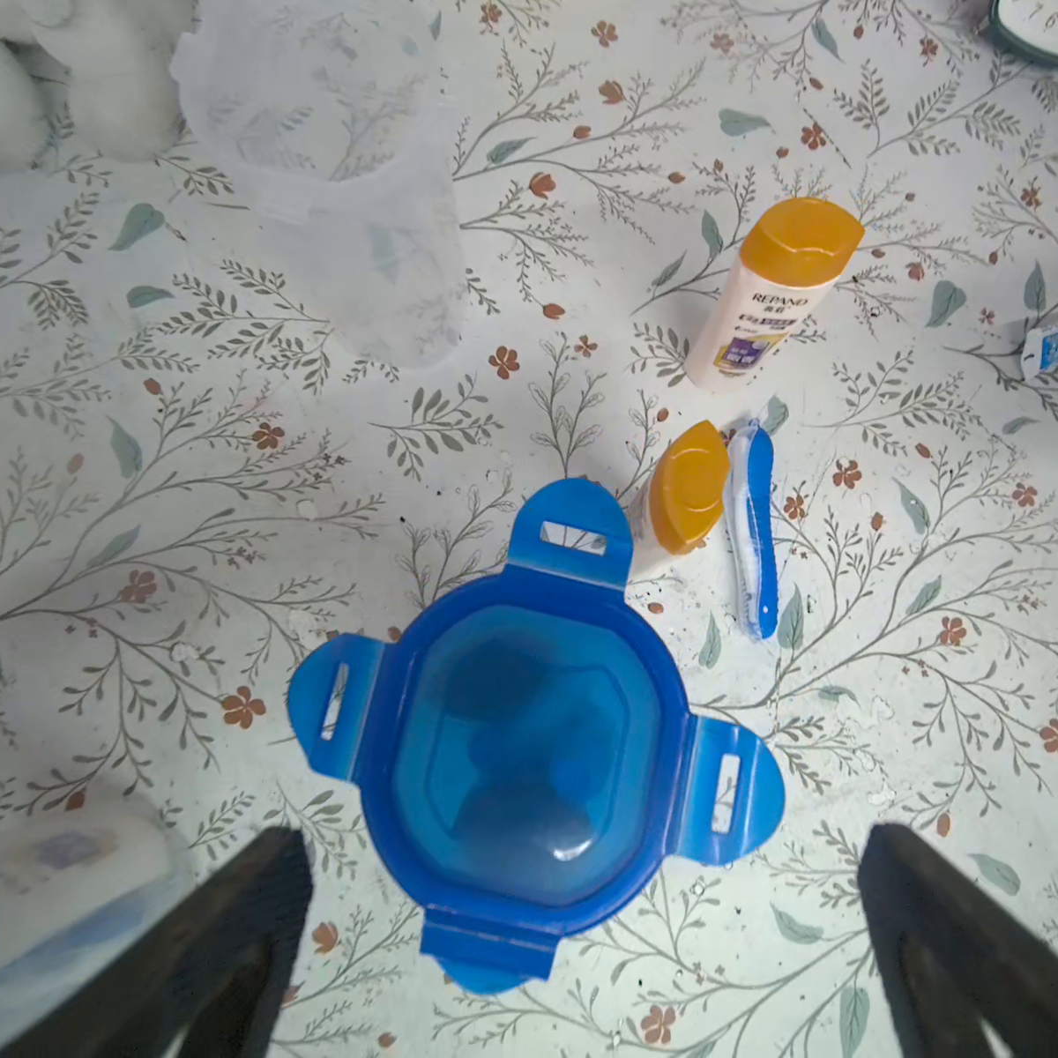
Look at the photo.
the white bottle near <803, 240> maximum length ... 108 millimetres.
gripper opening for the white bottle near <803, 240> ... 39 millimetres.
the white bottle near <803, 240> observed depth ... 222 millimetres.
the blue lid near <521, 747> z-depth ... 147 millimetres.
